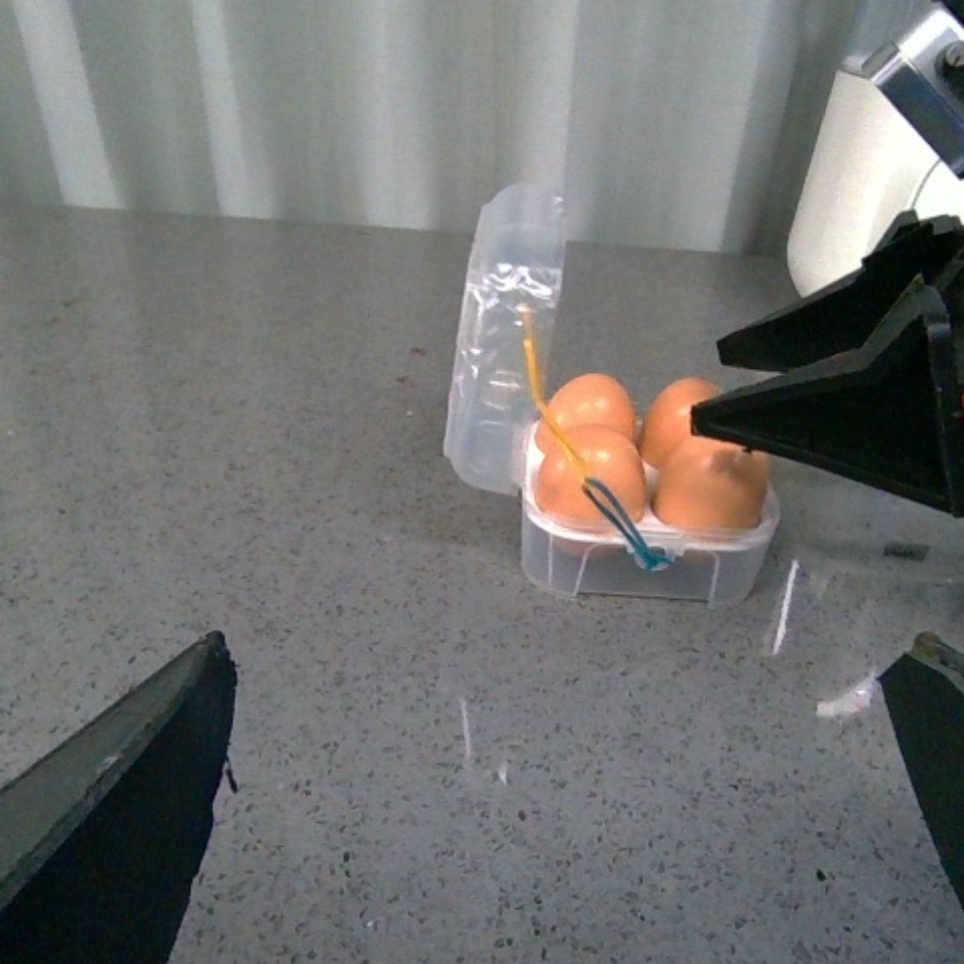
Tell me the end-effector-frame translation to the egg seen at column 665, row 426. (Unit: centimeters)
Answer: Move the gripper 6.5 cm right, 7.3 cm down and 22.6 cm forward.
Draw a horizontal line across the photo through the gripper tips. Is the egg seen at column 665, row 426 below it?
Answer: Nope.
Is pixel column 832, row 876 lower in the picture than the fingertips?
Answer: Yep.
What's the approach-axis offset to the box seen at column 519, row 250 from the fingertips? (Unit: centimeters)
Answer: 18.0 cm in the pointing direction.
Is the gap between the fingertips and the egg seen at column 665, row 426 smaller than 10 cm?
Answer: Nope.
